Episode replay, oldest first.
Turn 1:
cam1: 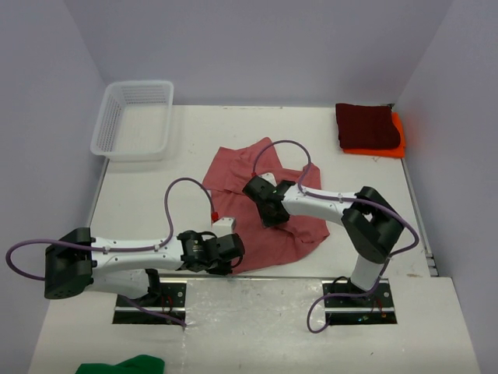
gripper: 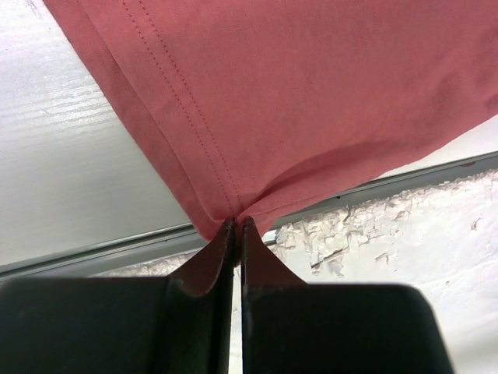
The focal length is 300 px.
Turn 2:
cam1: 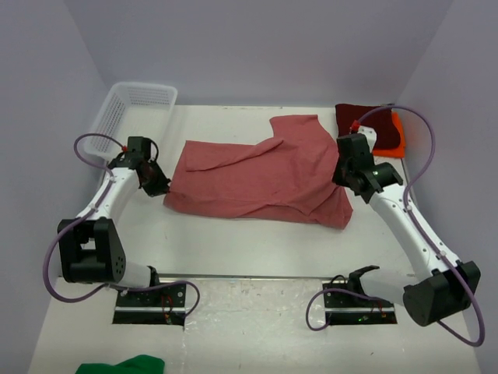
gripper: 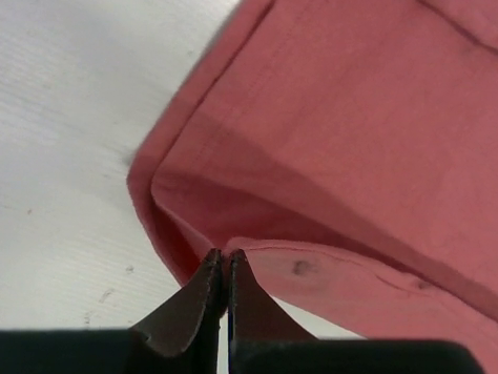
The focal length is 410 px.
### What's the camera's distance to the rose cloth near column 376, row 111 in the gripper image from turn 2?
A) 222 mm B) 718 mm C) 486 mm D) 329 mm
A

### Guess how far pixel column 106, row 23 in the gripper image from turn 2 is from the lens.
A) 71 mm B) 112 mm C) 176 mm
C

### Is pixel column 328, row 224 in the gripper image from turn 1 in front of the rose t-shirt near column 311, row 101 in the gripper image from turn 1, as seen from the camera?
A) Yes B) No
B

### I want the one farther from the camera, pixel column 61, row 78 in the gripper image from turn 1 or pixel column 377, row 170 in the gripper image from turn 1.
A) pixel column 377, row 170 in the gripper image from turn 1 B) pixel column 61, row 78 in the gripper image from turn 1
A

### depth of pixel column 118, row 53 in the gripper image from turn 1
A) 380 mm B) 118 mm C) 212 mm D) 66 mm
B

